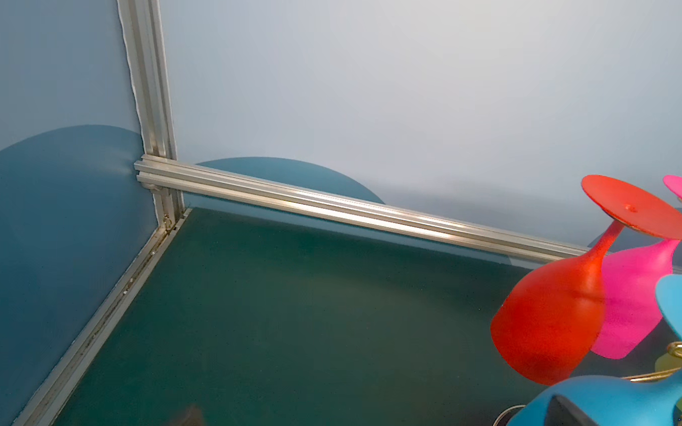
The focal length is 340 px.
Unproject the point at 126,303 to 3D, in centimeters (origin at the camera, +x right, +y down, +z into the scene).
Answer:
(-26.3, 10.6, 44.8)

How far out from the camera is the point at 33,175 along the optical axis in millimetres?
364

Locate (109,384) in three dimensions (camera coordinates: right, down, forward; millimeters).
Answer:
(-243, 170, 381)

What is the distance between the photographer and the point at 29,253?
1.202 feet

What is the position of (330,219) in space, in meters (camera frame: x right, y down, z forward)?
(-0.013, 0.013, 0.545)

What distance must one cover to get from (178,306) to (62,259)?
13.0 cm

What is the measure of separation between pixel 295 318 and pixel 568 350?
32.4 cm

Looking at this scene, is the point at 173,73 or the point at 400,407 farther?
the point at 173,73

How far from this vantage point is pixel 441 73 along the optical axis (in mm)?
456

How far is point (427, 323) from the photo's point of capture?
492mm

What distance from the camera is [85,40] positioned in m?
0.403

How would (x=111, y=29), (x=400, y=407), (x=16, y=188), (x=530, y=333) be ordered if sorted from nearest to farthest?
(x=530, y=333) → (x=16, y=188) → (x=400, y=407) → (x=111, y=29)

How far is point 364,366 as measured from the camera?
0.430 m

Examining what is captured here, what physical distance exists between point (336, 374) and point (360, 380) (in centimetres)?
3.0

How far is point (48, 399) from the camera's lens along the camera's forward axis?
368mm

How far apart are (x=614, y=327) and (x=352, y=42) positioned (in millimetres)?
422

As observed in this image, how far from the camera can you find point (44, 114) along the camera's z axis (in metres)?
0.367

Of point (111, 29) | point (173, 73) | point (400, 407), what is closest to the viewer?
point (400, 407)

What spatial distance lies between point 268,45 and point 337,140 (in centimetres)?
15.0

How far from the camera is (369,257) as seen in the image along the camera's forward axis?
1.870 feet

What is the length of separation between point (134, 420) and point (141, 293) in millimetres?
153

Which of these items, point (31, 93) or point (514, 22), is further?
point (514, 22)
